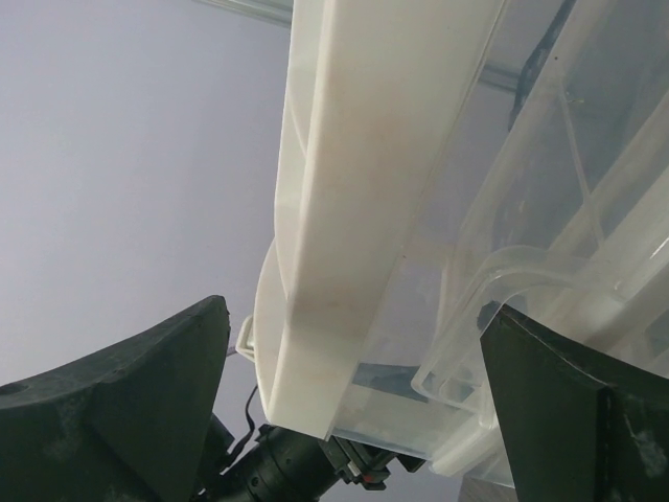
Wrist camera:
The distance between the lens and pixel (x=290, y=435) is 31 centimeters.
The scene depth at pixel (x=267, y=476) is 30 centimeters.
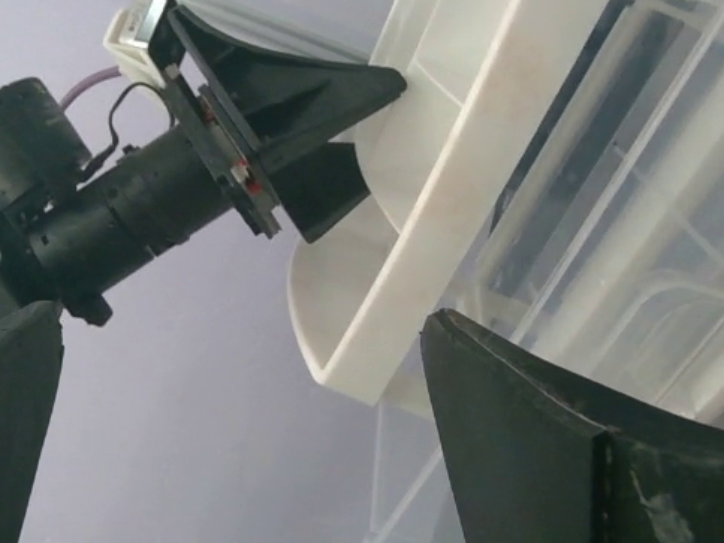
The distance between the lens and pixel (x=479, y=198) is 28 centimeters.
The scene depth at pixel (x=29, y=93) is 32 centimeters.
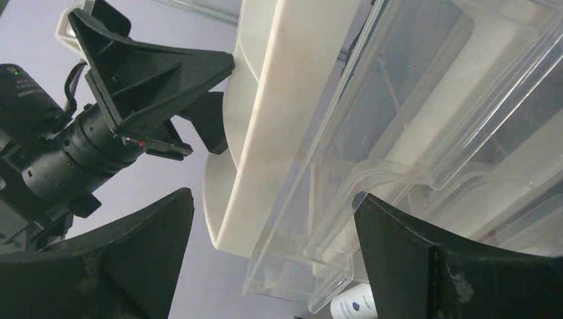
The distance between the lens and pixel (x=86, y=191) is 26 centimeters.
The scene depth at pixel (x=16, y=98) is 23 centimeters.
